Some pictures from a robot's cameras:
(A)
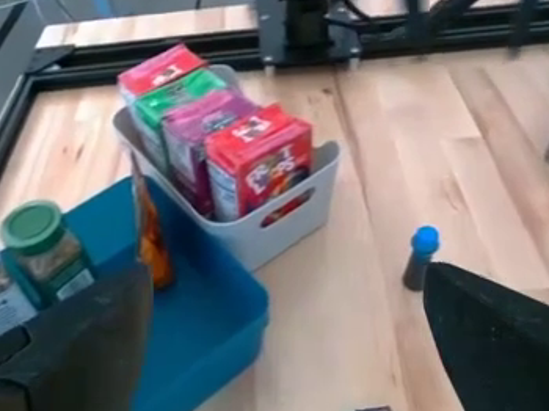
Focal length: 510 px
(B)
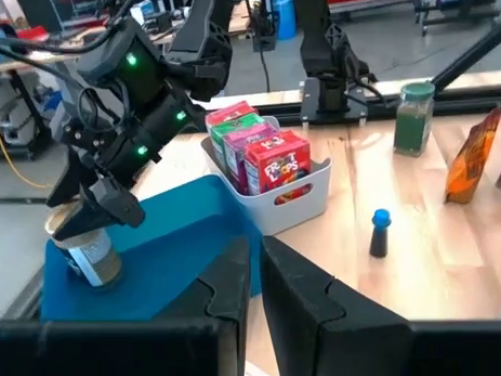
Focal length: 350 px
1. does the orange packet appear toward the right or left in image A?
left
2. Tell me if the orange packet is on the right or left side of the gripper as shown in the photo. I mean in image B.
right
